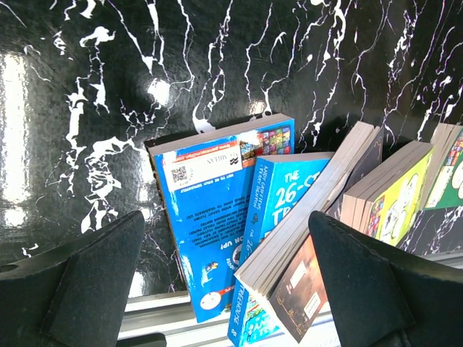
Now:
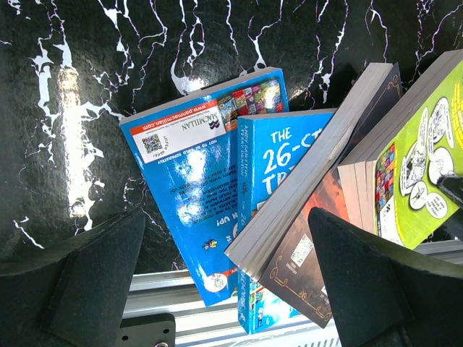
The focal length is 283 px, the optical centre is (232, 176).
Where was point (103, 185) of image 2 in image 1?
[116, 214]
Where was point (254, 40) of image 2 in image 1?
[265, 92]
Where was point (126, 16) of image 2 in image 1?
[160, 63]
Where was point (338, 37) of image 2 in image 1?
[330, 93]
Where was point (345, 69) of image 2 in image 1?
[332, 120]
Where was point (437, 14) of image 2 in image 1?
[401, 81]
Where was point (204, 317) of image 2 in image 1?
[194, 334]
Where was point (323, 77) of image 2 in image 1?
[314, 125]
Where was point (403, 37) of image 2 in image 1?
[376, 97]
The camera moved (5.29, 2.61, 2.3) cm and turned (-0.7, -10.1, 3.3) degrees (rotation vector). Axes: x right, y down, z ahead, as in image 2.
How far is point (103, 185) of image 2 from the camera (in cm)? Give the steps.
Match in image 1: (116, 214)
Lens distortion: small
Corrected for the turn = (116, 214) rotated by (0.7, 10.1, -3.3) degrees = (173, 213)
Shift in x = 173 - 103 = 70 px
Pixels from centre = 173 - 232 = -59 px
Depth = (focal length * move right - pixels from centre * move ahead) / shift = (283 * 5.29 - (-59) * 2.3) / 70 = (1497.07 - (-135.7)) / 70 = 1632.77 / 70 = 23.3 cm
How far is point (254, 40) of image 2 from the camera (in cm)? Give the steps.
Match in image 1: (265, 92)
Lens distortion: small
Corrected for the turn = (265, 92) rotated by (0.7, 10.1, -3.3) degrees = (312, 82)
Shift in x = 312 - 254 = 58 px
Pixels from centre = 312 - 232 = 80 px
Depth = (focal length * move right - pixels from centre * move ahead) / shift = (283 * 5.29 - 80 * 2.3) / 58 = (1497.07 - 184) / 58 = 1313.07 / 58 = 22.6 cm
